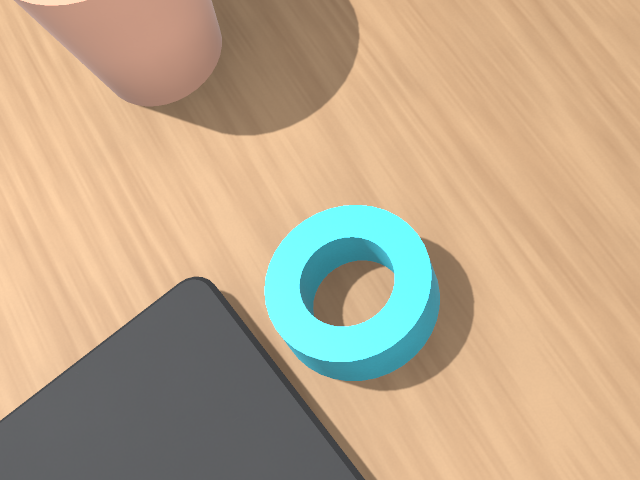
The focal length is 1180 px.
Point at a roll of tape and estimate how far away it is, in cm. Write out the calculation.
Location: (331, 251)
Edges: (314, 215), (392, 371)
Apparent size = sqrt((392 - 314)^2 + (371 - 215)^2) = 174 px
Physical size: about 5.9 cm
Depth = focal length * physical size / apparent size = 1180 * 5.9 / 174 = 40.0 cm
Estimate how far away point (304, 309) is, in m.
0.386
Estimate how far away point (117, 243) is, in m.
0.437
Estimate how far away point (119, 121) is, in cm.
46.1
